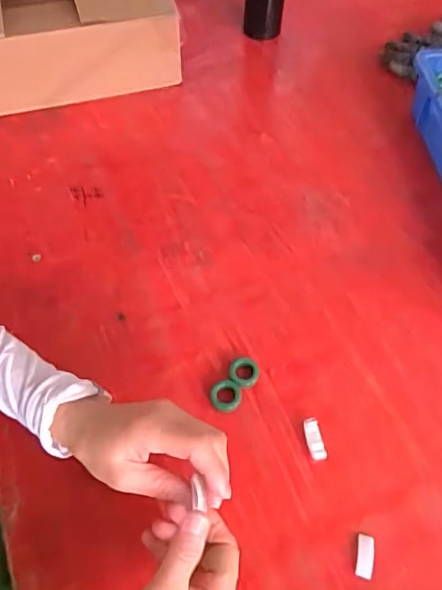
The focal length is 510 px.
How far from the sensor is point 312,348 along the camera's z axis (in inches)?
21.26

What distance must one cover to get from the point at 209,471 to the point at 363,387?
23.8 centimetres

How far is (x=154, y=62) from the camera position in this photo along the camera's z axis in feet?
2.34

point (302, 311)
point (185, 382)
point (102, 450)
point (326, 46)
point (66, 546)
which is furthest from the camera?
point (326, 46)

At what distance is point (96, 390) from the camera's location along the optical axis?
41.8cm

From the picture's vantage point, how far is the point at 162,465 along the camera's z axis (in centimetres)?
36.8

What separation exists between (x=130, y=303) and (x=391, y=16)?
70.6 cm

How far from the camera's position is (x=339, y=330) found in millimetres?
552

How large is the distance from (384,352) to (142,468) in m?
0.30

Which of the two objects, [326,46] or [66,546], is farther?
[326,46]

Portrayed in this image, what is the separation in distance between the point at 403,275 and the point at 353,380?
15.7 cm

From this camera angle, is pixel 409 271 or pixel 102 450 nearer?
pixel 102 450

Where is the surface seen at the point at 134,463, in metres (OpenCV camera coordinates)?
(-0.064, 0.125, 0.368)

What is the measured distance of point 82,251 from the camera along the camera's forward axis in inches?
23.88

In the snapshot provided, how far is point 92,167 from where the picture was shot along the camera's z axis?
0.67m

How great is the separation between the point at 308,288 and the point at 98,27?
417 mm

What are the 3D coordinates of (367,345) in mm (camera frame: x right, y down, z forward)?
(158, 56, 544)

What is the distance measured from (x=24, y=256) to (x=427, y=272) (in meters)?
0.48

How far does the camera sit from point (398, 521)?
0.45 meters

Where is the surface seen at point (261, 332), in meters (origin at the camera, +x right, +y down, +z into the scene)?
(0.044, 0.042, 0.551)

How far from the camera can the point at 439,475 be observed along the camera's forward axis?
0.48 metres

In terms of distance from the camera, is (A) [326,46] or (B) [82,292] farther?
(A) [326,46]

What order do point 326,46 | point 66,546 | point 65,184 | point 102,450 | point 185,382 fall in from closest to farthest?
point 102,450
point 66,546
point 185,382
point 65,184
point 326,46
